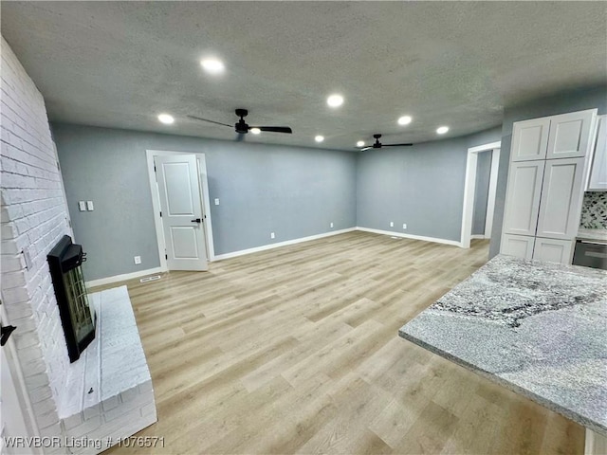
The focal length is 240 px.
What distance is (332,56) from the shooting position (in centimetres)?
178

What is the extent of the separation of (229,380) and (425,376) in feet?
4.90

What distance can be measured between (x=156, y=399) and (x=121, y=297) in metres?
1.39

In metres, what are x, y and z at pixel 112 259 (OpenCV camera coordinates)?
(-2.98, 0.50, 3.75)

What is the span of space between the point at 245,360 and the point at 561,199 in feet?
11.4

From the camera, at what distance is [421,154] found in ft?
18.7

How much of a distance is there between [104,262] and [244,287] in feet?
7.33

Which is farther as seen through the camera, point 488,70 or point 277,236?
point 277,236

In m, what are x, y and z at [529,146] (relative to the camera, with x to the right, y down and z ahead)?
(2.46, -0.88, 2.62)

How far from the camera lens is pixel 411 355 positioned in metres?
2.05

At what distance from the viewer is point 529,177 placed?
2645 mm

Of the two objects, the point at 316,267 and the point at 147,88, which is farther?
the point at 316,267

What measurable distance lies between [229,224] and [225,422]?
3.77 meters

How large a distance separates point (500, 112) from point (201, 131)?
4341mm

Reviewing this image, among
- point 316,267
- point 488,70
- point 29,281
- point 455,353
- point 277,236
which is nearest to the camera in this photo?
point 455,353

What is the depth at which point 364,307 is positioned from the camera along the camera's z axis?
2826 mm

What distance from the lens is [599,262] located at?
2338mm

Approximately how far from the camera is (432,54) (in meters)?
1.79

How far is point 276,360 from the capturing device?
2033mm

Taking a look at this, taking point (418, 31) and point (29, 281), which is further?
point (418, 31)

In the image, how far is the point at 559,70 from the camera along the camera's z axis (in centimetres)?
209

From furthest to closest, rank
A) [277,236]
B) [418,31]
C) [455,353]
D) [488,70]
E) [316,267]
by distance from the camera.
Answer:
[277,236]
[316,267]
[488,70]
[418,31]
[455,353]

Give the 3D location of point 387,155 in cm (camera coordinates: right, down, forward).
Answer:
(221, -188, 633)
